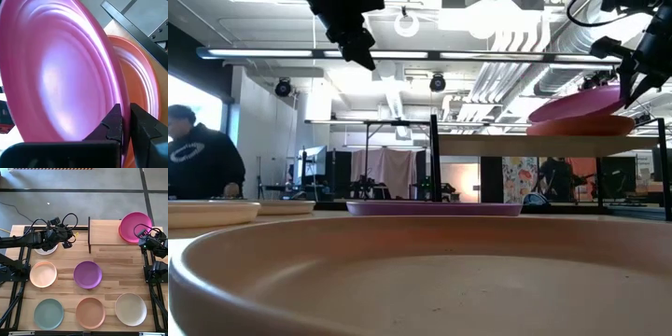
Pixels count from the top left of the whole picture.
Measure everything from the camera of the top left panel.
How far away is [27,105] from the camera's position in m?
0.202

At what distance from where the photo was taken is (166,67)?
124 mm

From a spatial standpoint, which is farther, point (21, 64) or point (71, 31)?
point (21, 64)

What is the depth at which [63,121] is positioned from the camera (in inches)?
6.80

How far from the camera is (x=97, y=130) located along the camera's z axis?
66 millimetres

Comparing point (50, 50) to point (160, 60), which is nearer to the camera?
point (160, 60)

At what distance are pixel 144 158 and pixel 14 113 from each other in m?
0.177

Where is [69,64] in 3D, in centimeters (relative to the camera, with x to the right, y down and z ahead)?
(-1.4, -1.9, 15.4)

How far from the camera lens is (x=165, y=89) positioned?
150mm

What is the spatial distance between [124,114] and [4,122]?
2580 mm

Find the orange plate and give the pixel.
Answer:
[144,100]

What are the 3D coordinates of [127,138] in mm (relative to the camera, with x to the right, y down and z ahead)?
(25, 31, 84)

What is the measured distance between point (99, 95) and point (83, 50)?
0.041 m

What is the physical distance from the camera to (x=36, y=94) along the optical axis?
19.8 cm

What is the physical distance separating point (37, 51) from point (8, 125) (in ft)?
8.112

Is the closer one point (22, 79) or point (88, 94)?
point (88, 94)

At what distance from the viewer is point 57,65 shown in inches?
6.55

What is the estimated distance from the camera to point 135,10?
5.249ft
